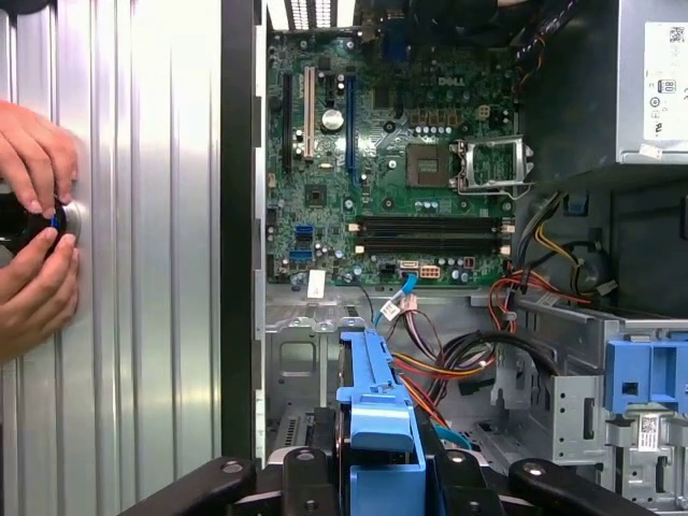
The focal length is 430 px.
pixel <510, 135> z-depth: 399 millimeters
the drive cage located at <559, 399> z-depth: 282 millimeters
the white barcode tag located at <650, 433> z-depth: 283 millimeters
